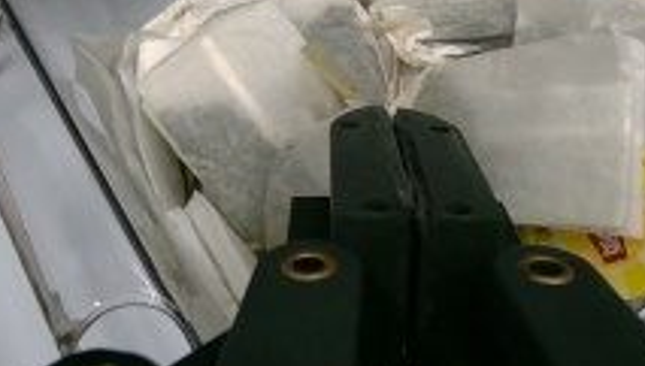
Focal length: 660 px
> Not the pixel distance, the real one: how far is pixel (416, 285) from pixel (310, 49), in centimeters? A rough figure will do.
8cm.
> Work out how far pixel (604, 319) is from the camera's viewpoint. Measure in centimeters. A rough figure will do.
7cm.
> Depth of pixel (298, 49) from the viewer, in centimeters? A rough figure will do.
15cm.
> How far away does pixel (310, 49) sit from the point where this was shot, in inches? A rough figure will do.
6in.
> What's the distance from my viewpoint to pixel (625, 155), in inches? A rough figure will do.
5in.
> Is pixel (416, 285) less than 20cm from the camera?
Yep.
